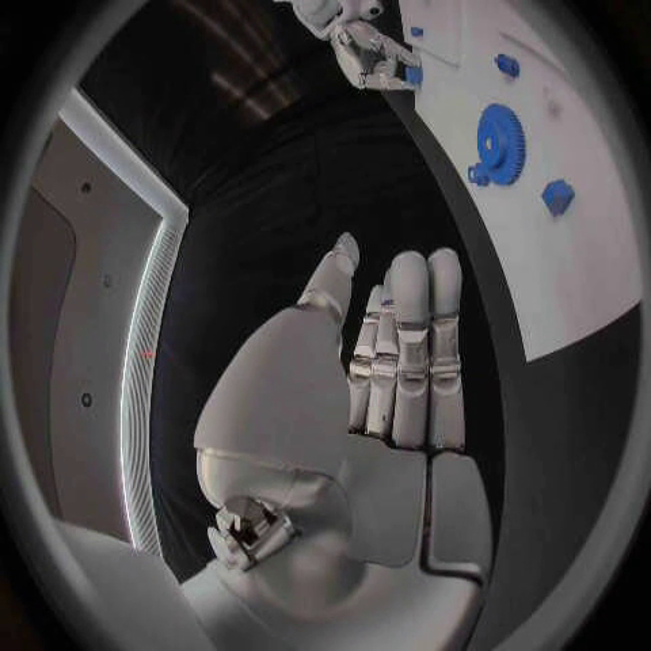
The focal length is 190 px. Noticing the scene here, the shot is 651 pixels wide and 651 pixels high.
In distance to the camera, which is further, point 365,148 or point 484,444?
point 365,148

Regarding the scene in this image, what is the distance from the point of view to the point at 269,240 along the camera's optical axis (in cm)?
85.6

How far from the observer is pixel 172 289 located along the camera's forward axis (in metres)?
1.068

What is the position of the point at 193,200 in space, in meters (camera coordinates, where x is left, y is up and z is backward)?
(1.270, 0.930, -1.287)

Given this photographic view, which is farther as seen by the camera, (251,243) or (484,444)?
(251,243)

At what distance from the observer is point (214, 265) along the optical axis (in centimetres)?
95.3

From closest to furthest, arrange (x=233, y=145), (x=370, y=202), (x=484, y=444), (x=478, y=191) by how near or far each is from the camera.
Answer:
(x=478, y=191), (x=484, y=444), (x=370, y=202), (x=233, y=145)

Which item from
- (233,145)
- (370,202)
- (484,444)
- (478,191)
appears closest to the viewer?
(478,191)

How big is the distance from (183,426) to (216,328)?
1.489ft

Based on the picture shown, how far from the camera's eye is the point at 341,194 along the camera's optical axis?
0.795m

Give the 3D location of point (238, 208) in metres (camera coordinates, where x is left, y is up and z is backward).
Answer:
(0.617, 0.629, -1.060)

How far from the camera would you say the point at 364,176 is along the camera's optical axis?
2.578 feet

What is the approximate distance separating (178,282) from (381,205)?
1378mm

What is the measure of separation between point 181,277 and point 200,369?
0.701m

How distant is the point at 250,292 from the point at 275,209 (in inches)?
16.24

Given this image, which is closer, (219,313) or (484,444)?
(484,444)

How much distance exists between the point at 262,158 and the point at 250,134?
18.5 cm

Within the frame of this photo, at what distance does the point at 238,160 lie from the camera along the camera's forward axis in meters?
1.161

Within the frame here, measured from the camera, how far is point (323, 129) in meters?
1.056

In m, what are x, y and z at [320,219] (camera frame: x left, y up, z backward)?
(0.041, 0.385, -0.788)

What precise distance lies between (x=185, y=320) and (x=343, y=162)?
117.8cm

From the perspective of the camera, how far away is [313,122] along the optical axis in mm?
1056

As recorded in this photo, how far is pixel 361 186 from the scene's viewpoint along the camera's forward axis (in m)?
0.772
